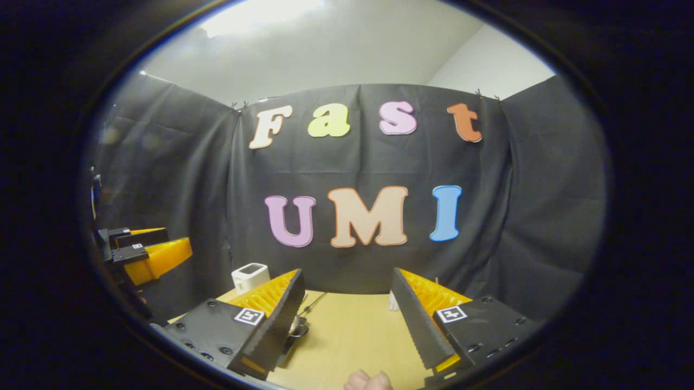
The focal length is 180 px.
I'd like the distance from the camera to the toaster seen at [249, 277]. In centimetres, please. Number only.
63.9
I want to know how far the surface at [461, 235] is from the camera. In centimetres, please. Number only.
72.7
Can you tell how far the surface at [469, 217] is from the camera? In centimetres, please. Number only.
72.3
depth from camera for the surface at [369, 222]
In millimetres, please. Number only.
788
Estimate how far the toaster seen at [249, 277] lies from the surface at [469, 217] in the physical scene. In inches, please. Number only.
44.2
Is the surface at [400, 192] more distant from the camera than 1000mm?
no
